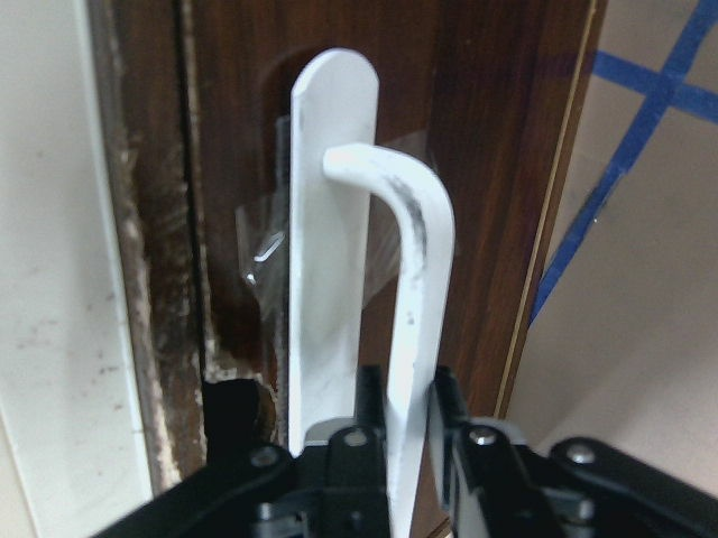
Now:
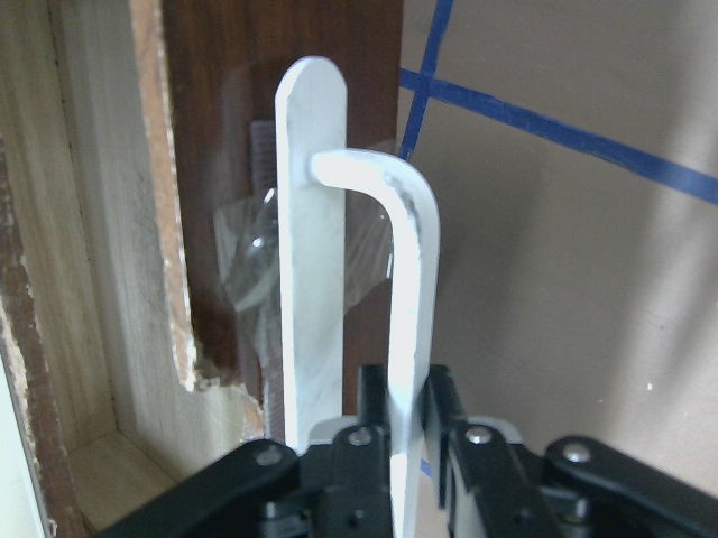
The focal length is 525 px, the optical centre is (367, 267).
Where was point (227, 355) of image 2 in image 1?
moved
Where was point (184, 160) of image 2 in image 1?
moved
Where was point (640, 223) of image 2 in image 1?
out of view
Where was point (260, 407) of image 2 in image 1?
moved
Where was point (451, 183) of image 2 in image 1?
[679, 219]
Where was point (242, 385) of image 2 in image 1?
moved
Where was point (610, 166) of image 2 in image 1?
out of view
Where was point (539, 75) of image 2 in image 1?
out of view
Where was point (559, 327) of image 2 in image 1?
out of view
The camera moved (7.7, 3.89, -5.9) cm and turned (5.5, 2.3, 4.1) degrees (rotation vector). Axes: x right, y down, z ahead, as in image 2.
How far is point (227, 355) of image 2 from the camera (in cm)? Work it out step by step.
In image 1: it moved, so can't triangulate
Depth ≈ 13.3 cm
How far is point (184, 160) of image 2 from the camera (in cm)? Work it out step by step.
In image 1: it moved, so can't triangulate
Depth ≈ 11.1 cm
